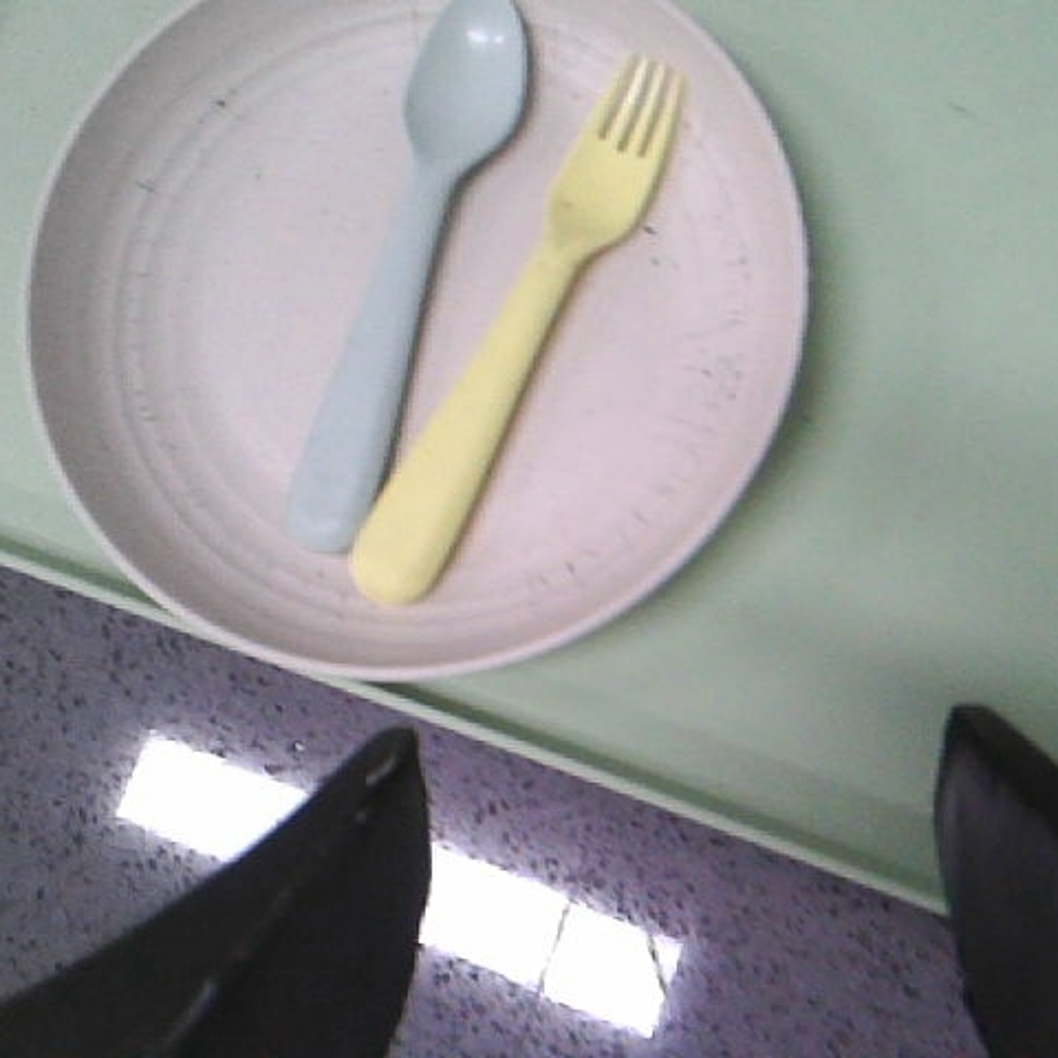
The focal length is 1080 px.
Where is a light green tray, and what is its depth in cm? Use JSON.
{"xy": [1039, 177], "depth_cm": 30.0}
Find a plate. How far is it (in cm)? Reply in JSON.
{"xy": [225, 188], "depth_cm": 30.5}
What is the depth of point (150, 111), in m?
0.297
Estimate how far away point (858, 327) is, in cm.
29.4
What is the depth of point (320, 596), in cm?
27.4
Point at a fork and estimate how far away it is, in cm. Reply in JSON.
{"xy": [607, 181], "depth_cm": 29.9}
